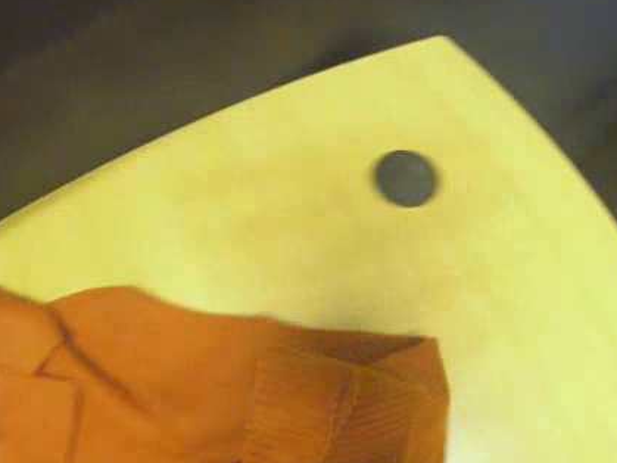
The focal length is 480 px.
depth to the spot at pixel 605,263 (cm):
33.4
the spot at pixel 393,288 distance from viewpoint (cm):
33.8
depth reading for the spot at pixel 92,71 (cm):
27.6
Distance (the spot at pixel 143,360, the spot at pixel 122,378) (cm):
2.1
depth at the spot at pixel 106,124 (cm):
35.0
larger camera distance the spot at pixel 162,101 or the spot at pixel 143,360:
spot at pixel 162,101
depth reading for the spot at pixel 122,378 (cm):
29.7
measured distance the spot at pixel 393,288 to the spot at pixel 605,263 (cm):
18.4
